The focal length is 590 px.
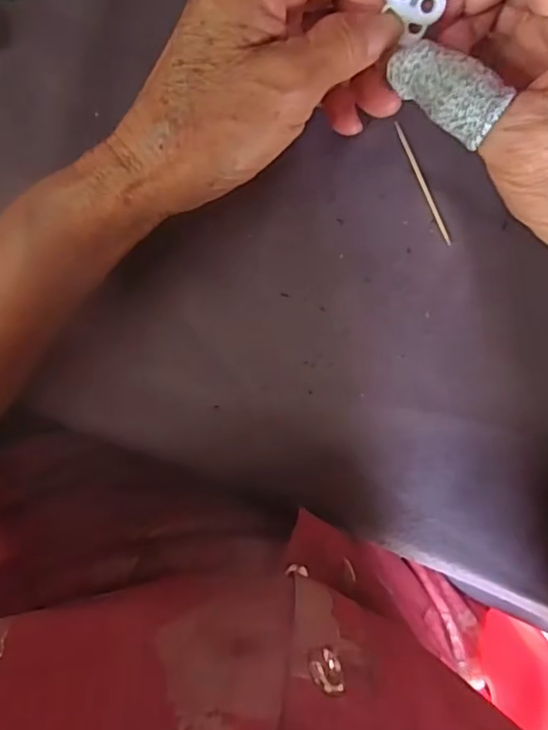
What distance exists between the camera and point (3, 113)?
24.4 centimetres

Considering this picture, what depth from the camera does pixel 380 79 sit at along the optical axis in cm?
23.0

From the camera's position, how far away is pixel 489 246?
0.941 ft

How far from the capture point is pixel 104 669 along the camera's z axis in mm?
185

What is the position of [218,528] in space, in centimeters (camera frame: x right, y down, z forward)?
(-2.9, 8.0, 30.1)

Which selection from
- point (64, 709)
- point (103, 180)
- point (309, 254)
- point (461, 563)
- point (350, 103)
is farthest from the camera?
point (461, 563)

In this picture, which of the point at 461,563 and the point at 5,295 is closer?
the point at 5,295

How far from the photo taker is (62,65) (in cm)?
24.1

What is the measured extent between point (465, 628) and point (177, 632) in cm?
27.5

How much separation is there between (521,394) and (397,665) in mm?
146

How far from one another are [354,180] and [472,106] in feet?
0.24

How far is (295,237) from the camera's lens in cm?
27.4

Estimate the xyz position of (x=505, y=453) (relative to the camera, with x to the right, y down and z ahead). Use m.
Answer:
(0.113, 0.042, 0.309)

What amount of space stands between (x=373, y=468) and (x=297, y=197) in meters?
0.14

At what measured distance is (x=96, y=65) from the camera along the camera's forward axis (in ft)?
0.80

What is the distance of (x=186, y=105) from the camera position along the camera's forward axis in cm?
19.0

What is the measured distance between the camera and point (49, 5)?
0.24 metres

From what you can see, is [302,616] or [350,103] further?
[350,103]

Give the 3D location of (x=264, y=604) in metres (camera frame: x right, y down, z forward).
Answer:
(-0.004, 0.083, 0.215)

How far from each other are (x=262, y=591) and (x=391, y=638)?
4.8cm

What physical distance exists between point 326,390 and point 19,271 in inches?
5.96

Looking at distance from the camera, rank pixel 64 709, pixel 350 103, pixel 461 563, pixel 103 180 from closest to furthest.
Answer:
pixel 64 709 → pixel 103 180 → pixel 350 103 → pixel 461 563

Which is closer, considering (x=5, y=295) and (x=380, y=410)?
(x=5, y=295)
